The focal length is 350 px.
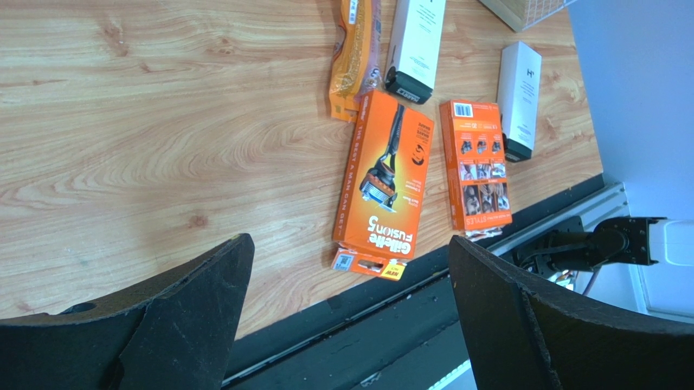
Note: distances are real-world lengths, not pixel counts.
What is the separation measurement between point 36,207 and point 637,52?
35.65 inches

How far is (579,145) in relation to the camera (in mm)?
669

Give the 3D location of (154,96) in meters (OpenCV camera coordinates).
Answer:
(-0.174, -0.090, 0.307)

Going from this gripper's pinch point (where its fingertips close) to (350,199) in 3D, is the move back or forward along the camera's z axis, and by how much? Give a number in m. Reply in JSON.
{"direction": "forward", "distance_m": 0.223}

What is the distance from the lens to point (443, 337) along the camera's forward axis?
1.467 ft

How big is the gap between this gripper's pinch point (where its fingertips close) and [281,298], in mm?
229

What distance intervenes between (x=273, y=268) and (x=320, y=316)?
0.251 ft

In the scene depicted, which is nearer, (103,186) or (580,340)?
(580,340)

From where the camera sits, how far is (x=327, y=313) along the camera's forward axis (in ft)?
1.252

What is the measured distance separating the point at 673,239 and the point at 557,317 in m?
0.501

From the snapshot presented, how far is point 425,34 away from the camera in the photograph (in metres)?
0.433

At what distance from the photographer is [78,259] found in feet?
0.890

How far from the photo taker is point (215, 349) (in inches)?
4.27

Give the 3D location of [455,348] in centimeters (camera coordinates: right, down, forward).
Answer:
(13.5, 19.6, 45.6)

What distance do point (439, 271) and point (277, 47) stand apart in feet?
1.113

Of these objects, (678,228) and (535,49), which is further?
(535,49)

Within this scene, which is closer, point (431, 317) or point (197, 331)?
point (197, 331)

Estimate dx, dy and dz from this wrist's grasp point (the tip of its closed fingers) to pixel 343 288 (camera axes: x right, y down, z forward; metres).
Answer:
(-0.009, 0.081, 0.239)

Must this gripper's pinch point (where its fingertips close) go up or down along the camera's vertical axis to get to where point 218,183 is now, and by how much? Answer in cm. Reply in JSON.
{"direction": "up", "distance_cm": 3.3}

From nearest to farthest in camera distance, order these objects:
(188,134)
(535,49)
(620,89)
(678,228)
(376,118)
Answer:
(188,134), (376,118), (678,228), (535,49), (620,89)

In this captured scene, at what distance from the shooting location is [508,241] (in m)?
0.538

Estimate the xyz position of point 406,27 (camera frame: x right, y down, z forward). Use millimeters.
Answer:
(65, -205, 419)

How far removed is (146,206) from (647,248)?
0.575 metres

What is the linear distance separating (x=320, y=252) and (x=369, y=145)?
127 millimetres

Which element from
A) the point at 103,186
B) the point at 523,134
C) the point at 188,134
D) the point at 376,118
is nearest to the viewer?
the point at 103,186

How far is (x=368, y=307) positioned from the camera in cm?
41.0

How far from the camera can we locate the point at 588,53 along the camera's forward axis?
2.304 feet
